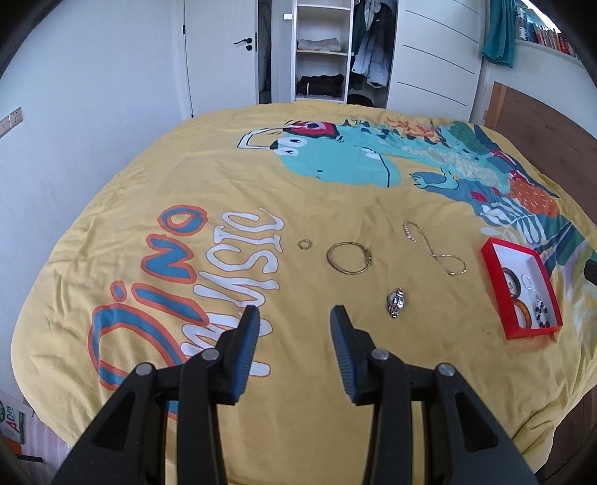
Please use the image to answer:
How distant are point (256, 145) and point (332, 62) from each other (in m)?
1.412

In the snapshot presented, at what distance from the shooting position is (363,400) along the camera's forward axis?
65 mm

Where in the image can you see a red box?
[496,278]

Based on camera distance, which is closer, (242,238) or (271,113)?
(242,238)

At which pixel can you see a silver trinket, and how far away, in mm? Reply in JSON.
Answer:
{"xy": [396, 302], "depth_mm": 295}

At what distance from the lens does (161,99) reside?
1.429 metres

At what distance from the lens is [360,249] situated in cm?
36.1

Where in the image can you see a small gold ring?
[305,244]

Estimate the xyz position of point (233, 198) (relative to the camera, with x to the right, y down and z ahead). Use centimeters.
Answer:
(-12.1, -10.4, 43.0)

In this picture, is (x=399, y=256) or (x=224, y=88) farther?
(x=224, y=88)

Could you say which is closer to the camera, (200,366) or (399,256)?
(200,366)

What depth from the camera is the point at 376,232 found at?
0.386 meters

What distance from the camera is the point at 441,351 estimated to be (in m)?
0.238

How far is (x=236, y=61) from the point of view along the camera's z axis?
129.7 centimetres

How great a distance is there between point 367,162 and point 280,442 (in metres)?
0.628

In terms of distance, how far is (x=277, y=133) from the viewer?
700 mm

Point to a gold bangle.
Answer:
(349, 257)

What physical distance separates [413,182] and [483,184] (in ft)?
1.082

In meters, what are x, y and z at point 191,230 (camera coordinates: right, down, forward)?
(-0.182, -0.037, 0.371)

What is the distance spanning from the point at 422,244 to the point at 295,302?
25.8 cm

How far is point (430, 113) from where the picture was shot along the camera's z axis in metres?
1.230

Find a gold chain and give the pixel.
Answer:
[434, 255]
